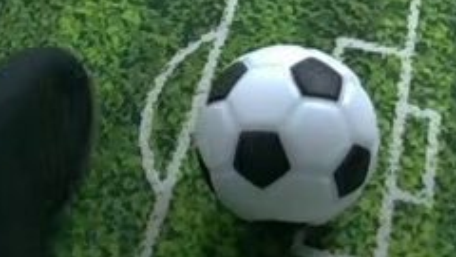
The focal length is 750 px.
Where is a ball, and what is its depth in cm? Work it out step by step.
Pixel: (287, 132)
Edge pixels: (193, 124), (378, 143)
Size in the image = sqrt((378 - 193)^2 + (143 - 124)^2) = 186 px
Actual size ≈ 2.2 cm
Depth = focal length * actual size / size in the image = 750 * 2.2 / 186 = 8.9 cm
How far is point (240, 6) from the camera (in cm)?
12.9
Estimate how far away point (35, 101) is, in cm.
8.5
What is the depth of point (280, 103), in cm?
8.4
